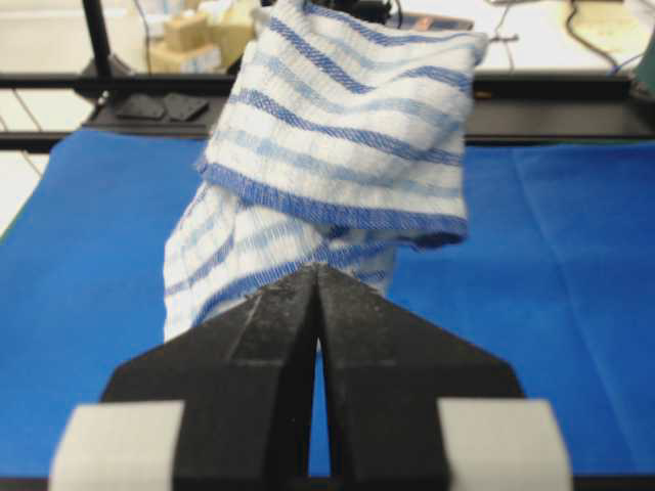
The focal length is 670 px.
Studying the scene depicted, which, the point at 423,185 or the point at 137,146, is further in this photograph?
the point at 137,146

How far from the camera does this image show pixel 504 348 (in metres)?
0.495

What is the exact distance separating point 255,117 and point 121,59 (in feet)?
2.537

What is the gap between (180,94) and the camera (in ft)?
2.844

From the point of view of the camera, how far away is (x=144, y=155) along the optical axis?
721 mm

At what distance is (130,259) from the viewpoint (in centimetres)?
58.8

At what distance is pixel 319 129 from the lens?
20.2 cm

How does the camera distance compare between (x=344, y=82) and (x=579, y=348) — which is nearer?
(x=344, y=82)

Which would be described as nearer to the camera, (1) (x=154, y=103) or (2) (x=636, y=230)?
(2) (x=636, y=230)

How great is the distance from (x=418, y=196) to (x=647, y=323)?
38.5cm

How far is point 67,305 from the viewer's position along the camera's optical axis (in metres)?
0.543

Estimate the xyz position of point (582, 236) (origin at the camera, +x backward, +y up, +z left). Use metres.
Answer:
(-0.600, 0.018, -0.234)

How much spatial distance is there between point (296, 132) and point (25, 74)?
32.69 inches

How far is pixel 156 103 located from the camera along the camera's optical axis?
2.777 feet

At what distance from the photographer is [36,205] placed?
656 millimetres

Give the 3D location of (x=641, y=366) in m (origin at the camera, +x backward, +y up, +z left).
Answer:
(-0.477, -0.079, -0.228)

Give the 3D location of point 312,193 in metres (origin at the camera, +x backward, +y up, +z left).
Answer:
(-0.196, 0.018, 0.003)

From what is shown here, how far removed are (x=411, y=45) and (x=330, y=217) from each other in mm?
70

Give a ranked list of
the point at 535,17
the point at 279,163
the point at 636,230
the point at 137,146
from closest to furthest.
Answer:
the point at 279,163 < the point at 636,230 < the point at 137,146 < the point at 535,17

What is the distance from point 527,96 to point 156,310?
0.557 meters

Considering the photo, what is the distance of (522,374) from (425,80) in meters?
0.325

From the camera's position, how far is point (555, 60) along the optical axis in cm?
95.9

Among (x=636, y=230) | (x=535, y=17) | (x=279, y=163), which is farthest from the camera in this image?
(x=535, y=17)
